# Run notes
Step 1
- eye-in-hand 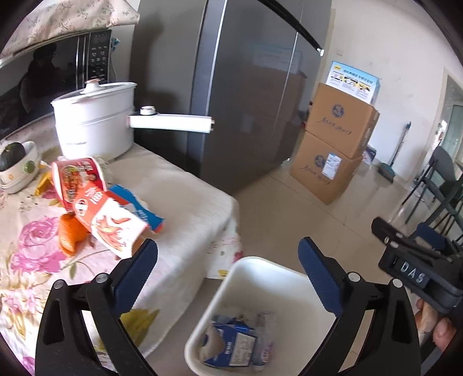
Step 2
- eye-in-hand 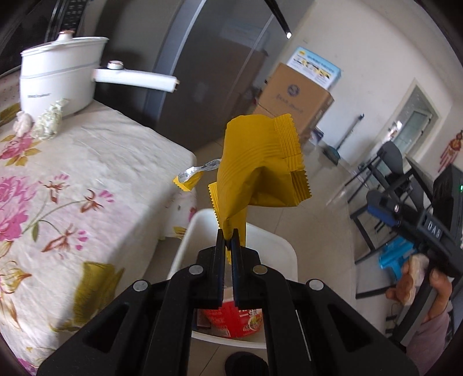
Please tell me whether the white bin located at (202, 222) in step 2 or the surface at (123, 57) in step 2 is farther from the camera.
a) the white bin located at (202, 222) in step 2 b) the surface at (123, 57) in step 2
b
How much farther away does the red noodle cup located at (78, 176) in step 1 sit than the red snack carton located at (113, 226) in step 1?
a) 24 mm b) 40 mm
b
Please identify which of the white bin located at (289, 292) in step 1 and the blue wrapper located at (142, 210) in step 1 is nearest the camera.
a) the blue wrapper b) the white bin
a
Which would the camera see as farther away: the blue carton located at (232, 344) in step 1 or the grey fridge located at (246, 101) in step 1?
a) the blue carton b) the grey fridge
b
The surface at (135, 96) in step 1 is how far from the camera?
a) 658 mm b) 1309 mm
a
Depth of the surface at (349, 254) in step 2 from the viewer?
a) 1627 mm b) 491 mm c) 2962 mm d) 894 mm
d
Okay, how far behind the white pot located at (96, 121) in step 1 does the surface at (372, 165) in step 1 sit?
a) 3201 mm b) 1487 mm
b
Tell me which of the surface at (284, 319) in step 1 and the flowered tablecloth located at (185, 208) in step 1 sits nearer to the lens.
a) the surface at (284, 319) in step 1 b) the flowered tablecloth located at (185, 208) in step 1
b
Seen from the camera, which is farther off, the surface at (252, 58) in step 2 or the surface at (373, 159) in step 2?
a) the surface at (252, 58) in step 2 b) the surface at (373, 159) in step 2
b
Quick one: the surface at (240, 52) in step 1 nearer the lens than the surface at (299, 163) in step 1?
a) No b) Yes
b
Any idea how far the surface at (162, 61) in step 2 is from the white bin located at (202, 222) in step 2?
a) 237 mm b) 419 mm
b
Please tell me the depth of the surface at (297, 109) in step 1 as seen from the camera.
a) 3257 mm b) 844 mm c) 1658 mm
b
